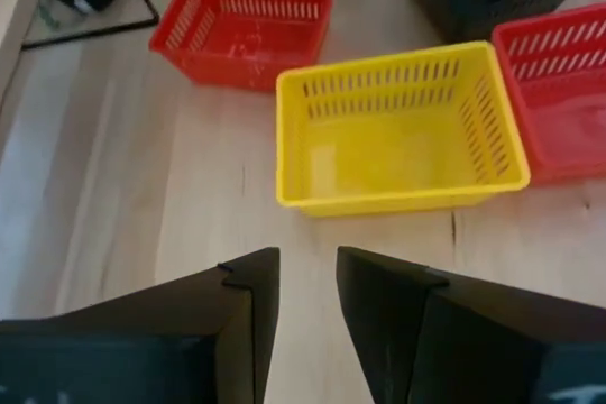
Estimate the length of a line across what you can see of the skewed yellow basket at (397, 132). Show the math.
True size ≈ 15.3 cm
Opposite edges: (277, 153), (512, 117)
Size in the image = √((512 - 277)² + (153 - 117)²) = 238 px
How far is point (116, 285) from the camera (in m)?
0.309
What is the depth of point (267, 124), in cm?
34.5
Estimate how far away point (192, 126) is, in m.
0.365
